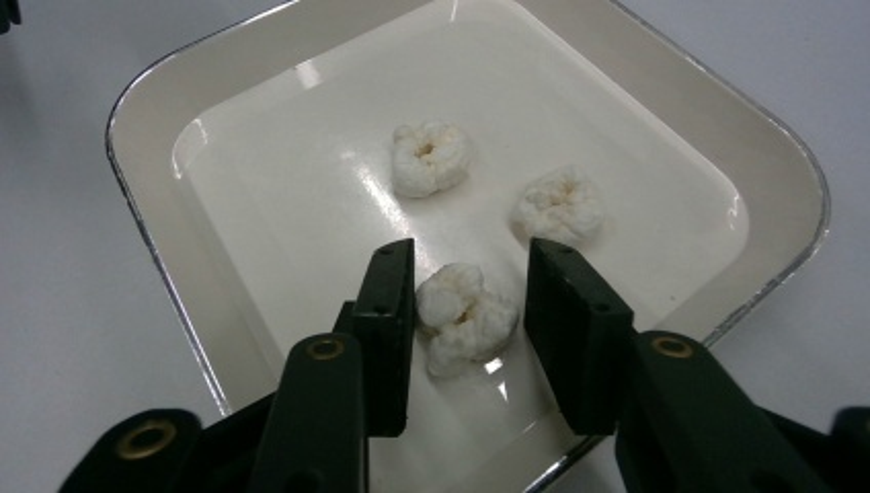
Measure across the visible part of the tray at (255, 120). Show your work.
Physical size: about 16.5 cm
Opposite edges: (140, 224), (786, 130)
Size in pixels = sqrt((786 - 140)^2 + (224 - 130)^2) = 653 px
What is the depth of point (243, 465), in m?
0.060
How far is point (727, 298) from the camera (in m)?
0.101
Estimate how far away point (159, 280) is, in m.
0.121
